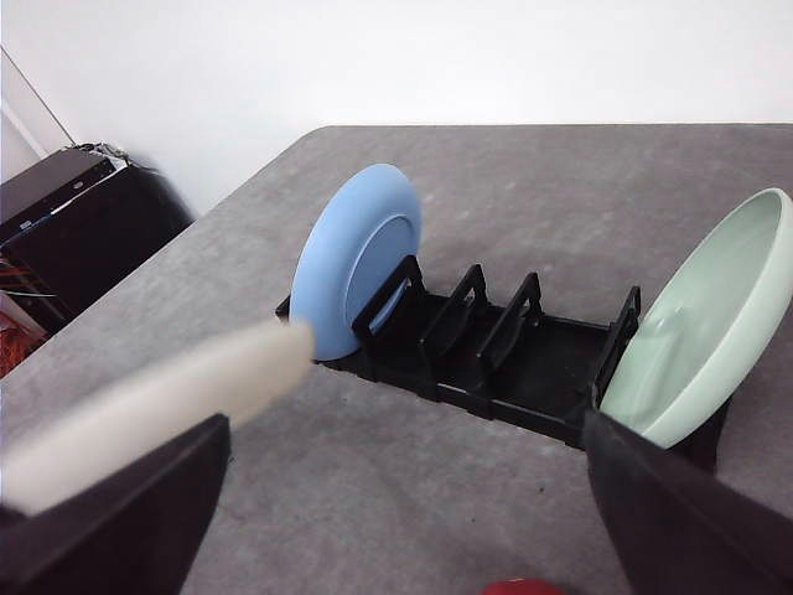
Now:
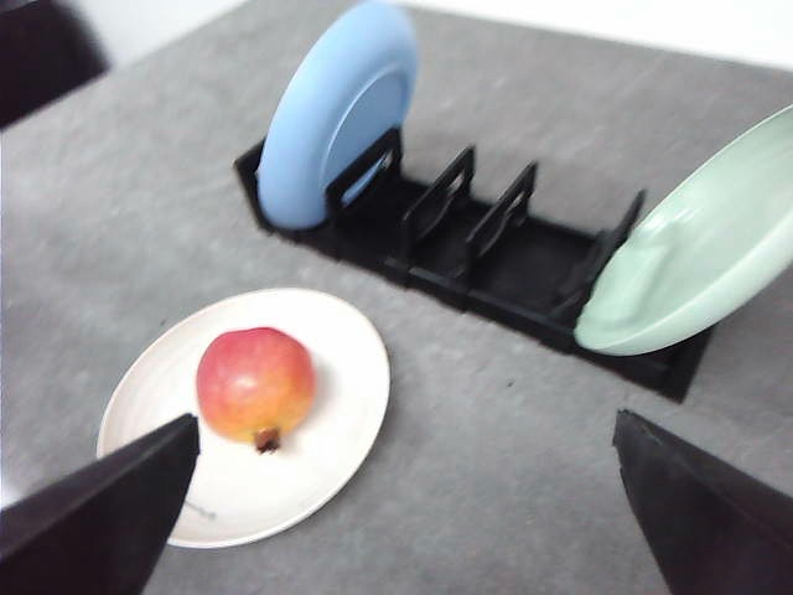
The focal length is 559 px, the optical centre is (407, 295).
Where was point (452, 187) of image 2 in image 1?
[467, 301]
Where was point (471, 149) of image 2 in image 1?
[478, 265]
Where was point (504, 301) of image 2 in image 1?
[526, 406]
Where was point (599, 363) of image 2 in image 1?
hidden
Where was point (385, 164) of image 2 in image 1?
[409, 285]
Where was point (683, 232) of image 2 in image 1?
[688, 316]
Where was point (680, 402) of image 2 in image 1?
hidden
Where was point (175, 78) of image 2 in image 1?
[233, 229]
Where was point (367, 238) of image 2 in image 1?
[399, 357]
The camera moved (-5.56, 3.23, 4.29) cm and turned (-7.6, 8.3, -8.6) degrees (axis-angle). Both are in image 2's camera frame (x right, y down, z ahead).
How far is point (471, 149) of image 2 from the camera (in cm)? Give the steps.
Match in image 1: (478, 265)
Lens distortion: small
Without the rotation = (478, 265) rotated by (7.6, -8.3, 8.6) degrees = (407, 195)
Parallax in x = 407 - 471 = -64 px
Pixels from centre = 407 - 407 = 0 px
Depth = (focal length * move right - pixels from centre * move ahead) / parallax = (559 * (-5.56) - 0 * 4.29) / (-64) = (-3108.04 - 0) / (-64) = -3108.04 / (-64) = 48.6 cm
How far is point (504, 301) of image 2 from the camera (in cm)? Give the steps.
Match in image 1: (526, 406)
Lens distortion: small
Without the rotation = (526, 406) rotated by (7.6, -8.3, 8.6) degrees = (430, 339)
Parallax in x = 430 - 504 = -74 px
Pixels from centre = 430 - 407 = 23 px
Depth = (focal length * move right - pixels from centre * move ahead) / parallax = (559 * (-5.56) - 23 * 4.29) / (-74) = (-3108.04 - 98.67) / (-74) = -3206.71 / (-74) = 43.3 cm
